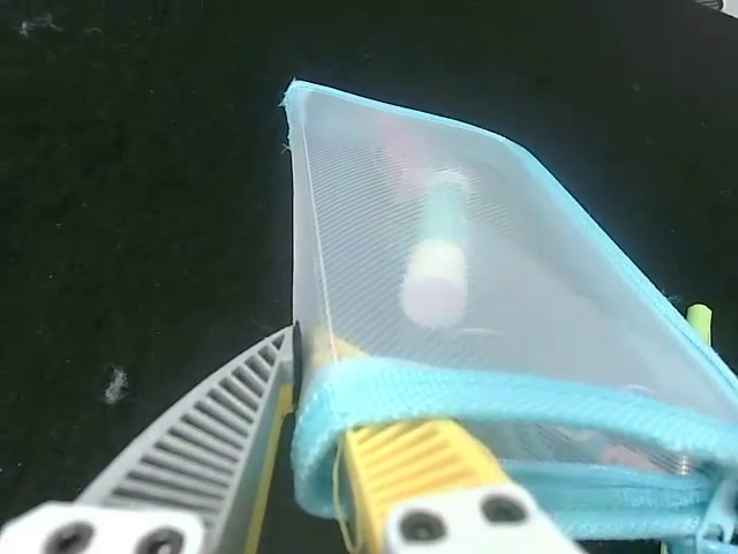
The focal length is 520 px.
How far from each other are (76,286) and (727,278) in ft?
1.147

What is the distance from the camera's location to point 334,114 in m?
0.265

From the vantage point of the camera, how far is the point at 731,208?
1.092 feet

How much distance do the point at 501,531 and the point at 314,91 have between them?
9.46 inches

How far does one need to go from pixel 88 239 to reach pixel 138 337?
1.96 inches

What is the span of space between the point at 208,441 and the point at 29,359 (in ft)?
0.504

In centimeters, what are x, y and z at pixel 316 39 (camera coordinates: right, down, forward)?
(-2.3, -13.2, 30.2)

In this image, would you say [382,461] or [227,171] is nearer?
[382,461]

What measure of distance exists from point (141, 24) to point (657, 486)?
0.976 feet

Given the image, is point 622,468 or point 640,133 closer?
point 622,468

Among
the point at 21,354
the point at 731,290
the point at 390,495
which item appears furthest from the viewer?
the point at 731,290

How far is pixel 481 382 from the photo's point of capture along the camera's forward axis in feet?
0.372

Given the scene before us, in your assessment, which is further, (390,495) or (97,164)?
(97,164)

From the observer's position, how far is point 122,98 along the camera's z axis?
0.843ft

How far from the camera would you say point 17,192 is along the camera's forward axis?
9.05 inches

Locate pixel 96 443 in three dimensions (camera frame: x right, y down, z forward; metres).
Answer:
(-0.100, 0.066, 0.202)

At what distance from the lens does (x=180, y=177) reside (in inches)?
9.82

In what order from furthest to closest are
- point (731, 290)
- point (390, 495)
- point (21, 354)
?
1. point (731, 290)
2. point (21, 354)
3. point (390, 495)

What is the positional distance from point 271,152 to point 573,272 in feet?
0.508

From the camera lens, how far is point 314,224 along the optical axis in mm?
200

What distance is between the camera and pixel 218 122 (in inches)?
10.45

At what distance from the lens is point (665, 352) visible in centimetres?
18.9

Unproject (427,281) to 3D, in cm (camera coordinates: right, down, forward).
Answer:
(2.8, 0.4, 20.4)
